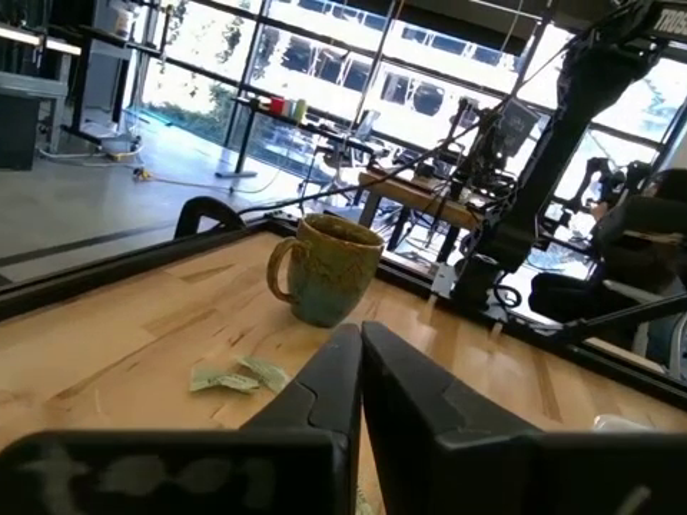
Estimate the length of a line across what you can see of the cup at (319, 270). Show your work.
Physical size ≈ 12.8 cm
Edge pixels: (294, 314), (347, 222)
Size in the image = √((347 - 294)² + (314 - 222)²) = 106 px
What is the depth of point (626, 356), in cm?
76.6
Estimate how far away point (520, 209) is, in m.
0.675
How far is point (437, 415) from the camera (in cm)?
6.3
